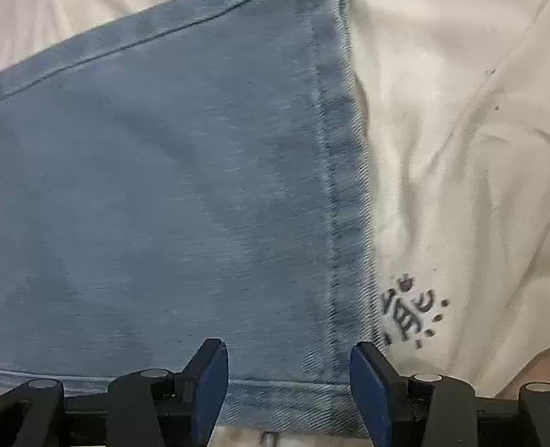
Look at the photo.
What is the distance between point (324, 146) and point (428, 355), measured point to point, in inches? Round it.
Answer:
Estimated: 4in.
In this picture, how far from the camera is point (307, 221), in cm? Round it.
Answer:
Approximately 21cm.
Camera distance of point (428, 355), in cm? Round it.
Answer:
Roughly 18cm.
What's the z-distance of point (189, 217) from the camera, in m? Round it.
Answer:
I'd estimate 0.24m.
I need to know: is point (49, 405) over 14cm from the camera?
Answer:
no
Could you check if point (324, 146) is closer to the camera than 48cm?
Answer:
yes
